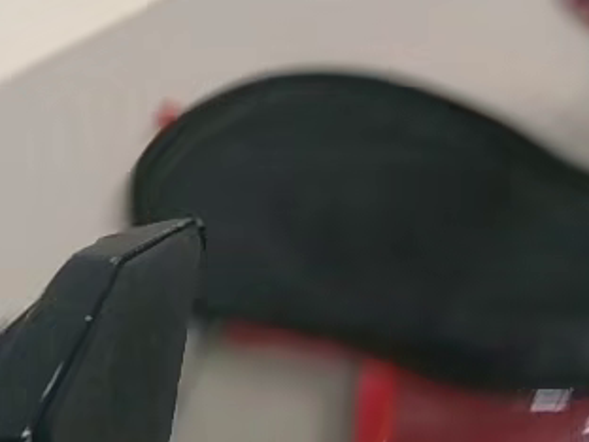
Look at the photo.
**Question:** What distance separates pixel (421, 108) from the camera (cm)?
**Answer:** around 40.7cm

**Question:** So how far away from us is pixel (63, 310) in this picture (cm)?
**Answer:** around 7.4cm

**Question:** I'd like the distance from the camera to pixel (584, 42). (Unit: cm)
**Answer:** around 46.4cm

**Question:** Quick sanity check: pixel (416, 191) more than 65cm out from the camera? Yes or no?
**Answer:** no

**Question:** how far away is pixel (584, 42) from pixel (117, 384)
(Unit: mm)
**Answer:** around 460mm

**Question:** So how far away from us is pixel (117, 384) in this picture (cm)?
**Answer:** around 7.6cm

